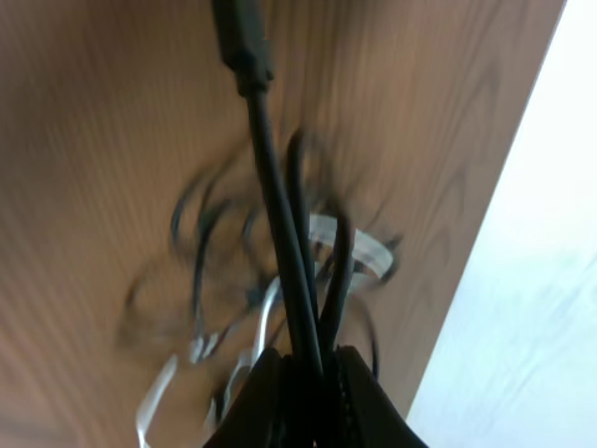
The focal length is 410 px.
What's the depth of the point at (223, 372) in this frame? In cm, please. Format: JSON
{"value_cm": 38.6}
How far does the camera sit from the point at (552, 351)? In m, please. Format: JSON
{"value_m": 0.555}
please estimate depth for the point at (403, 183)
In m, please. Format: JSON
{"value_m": 0.388}
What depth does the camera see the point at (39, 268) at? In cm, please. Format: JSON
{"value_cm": 21.9}
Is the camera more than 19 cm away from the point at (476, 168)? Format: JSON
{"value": true}
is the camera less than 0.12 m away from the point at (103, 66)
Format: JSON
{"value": false}
